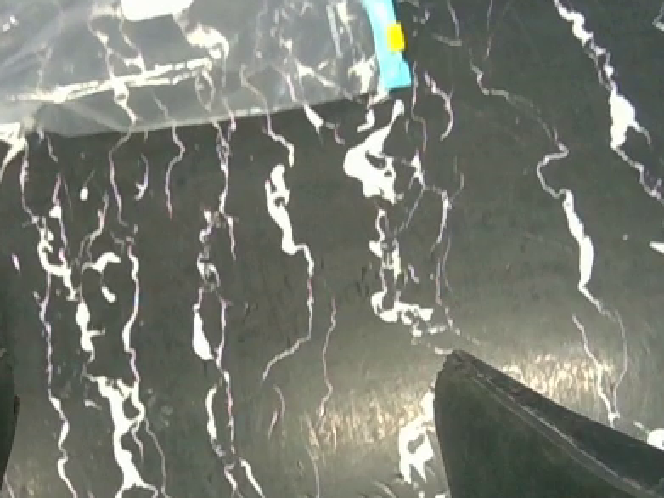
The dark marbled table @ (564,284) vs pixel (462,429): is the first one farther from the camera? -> Yes.
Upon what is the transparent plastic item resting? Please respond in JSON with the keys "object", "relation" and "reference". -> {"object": "transparent plastic bag", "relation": "on", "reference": "dark marbled surface"}
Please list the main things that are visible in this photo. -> A clear plastic bag, a dark marbled surface and dark gripper fingers.
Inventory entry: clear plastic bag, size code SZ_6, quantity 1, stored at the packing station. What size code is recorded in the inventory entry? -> SZ_6
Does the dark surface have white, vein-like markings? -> Yes, it does.
